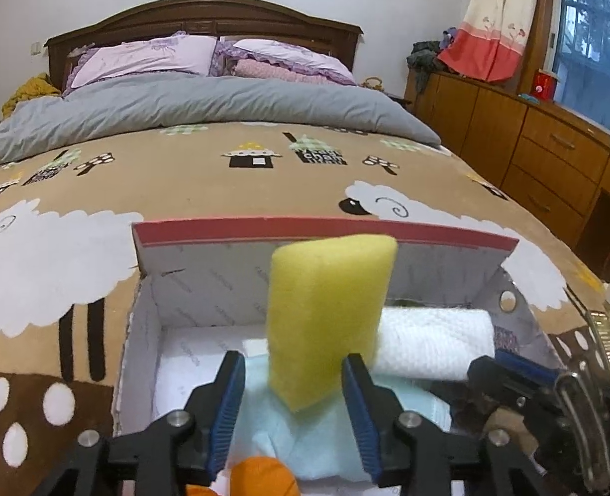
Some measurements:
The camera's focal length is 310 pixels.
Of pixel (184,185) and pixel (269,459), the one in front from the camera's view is pixel (269,459).
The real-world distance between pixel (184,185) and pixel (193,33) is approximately 176.2 centimeters.
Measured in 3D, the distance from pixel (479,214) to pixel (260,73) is 114.0 centimeters.
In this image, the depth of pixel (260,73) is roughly 120.8 centimeters.
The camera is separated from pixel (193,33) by 149.1 centimeters.
